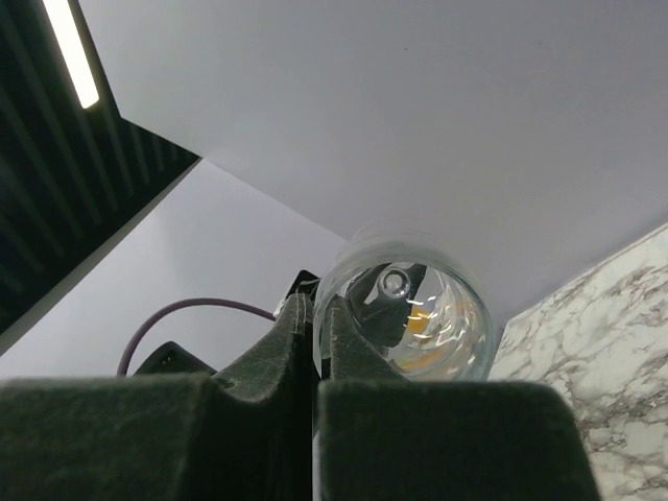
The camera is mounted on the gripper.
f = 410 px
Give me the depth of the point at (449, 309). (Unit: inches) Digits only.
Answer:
7.4
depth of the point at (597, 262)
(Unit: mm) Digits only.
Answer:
769
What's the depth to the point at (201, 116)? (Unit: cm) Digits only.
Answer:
99.6
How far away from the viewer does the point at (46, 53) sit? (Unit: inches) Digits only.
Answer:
80.7
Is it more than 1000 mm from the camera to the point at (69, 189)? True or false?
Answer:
True.
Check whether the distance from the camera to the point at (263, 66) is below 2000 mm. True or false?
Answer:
True.
